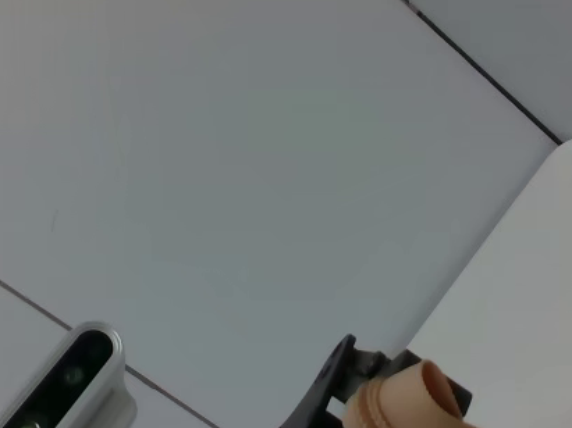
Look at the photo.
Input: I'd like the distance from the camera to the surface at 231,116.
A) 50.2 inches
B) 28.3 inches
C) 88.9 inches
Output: B) 28.3 inches
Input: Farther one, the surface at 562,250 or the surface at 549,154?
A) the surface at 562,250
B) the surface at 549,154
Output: B) the surface at 549,154
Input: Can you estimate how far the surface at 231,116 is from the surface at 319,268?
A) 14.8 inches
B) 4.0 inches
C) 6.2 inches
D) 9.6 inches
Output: C) 6.2 inches
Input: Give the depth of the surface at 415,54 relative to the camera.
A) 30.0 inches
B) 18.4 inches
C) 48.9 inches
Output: A) 30.0 inches
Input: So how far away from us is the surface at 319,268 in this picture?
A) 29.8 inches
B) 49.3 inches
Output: A) 29.8 inches
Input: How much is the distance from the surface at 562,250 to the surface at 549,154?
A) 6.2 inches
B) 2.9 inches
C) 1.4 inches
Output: A) 6.2 inches
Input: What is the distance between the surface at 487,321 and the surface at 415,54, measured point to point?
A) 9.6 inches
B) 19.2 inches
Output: A) 9.6 inches
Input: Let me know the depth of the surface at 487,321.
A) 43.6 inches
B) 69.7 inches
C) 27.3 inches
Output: C) 27.3 inches
